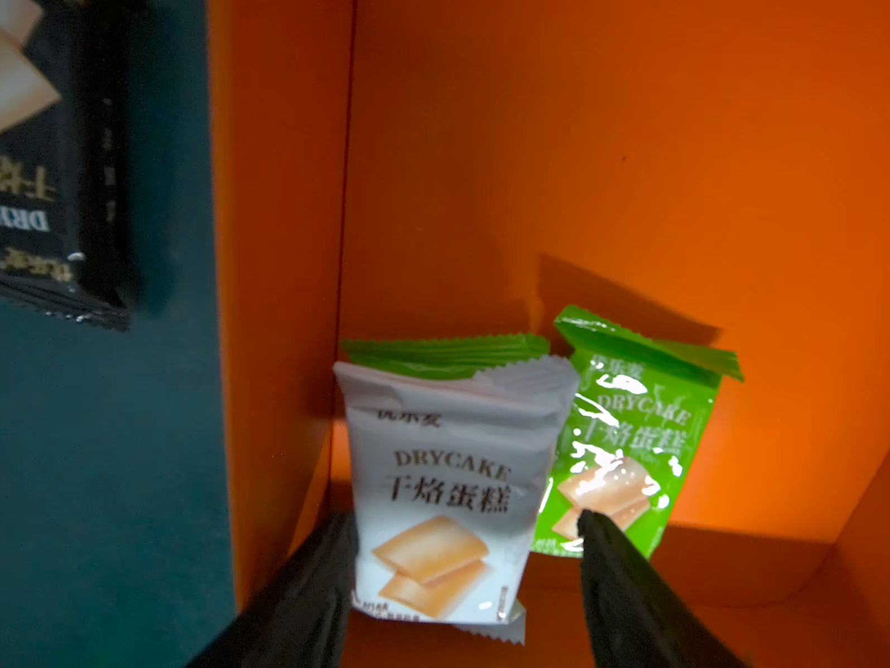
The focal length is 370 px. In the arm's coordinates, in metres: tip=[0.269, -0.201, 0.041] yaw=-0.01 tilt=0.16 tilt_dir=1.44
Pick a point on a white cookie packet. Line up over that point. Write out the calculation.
White cookie packet: pixel (448, 492)
Where the gripper would land: (469, 538)
Offset right in the picture ≈ -0.005 m
Offset up in the picture ≈ 0.016 m
Picture right, in the arm's axes = (cos(yaw), sin(yaw)) = (cos(-0.01), sin(-0.01)) = (1.000, -0.010)
Picture up, in the arm's axes = (-sin(yaw), cos(yaw)) = (0.010, 1.000)
Move = offset right * picture right + offset up * picture up = -0.005 * (1.000, -0.010) + 0.016 * (0.010, 1.000) = (-0.005, 0.016) m
Goal = tip + move = (0.269, -0.201) + (-0.005, 0.016) = (0.264, -0.185) m
Length of the move = sqrt((-0.005)^2 + 0.016^2) = 0.017 m
Lined up before the move (within 0.02 m)? 0.017 < 0.02, so yes
